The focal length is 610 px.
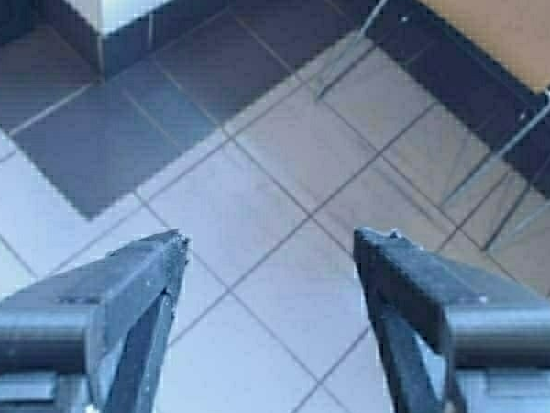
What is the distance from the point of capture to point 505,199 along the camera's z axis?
5.371 ft

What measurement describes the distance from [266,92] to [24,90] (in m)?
0.595

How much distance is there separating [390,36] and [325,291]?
2.512 feet

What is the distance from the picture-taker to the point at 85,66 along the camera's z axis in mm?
1517

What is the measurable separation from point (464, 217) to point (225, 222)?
2.061ft

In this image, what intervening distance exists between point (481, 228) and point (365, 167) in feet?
1.131

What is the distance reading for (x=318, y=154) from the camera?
157.5 cm

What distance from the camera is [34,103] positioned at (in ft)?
4.859

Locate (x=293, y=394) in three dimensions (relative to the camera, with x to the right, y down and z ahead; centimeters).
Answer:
(4.1, 41.3, 133.3)

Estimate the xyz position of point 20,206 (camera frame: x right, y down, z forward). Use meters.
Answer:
(-0.577, 0.001, 1.392)

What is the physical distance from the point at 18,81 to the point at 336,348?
0.993 metres

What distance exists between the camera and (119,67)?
153.4 cm

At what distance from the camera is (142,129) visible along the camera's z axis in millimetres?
1505

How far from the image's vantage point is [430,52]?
5.680 feet

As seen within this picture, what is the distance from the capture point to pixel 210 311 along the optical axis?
137.3 centimetres

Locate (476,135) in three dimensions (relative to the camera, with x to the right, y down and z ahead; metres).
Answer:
(0.555, -0.196, 1.683)

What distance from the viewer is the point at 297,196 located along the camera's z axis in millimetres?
1521

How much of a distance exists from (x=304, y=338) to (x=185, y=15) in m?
0.849
